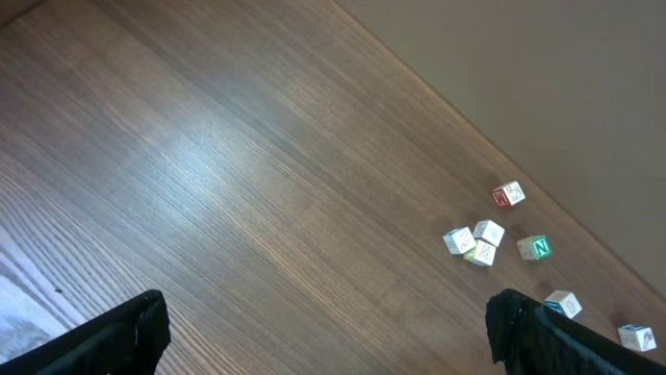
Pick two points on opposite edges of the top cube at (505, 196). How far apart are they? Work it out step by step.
True span: about 4.1 cm
Endpoints: (495, 201), (520, 189)
Span in pixels = sqrt((520 - 495)^2 + (201 - 189)^2) = 28 px
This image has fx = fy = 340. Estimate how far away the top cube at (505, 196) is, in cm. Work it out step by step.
Distance = focal length * true span / span in pixels = 340 * 4.1 / 28 = 49.8 cm
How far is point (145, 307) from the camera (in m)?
0.08
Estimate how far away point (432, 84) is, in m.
0.57
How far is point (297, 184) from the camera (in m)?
0.49
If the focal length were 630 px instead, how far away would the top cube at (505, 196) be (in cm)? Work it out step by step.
Distance = focal length * true span / span in pixels = 630 * 4.1 / 28 = 92.2 cm
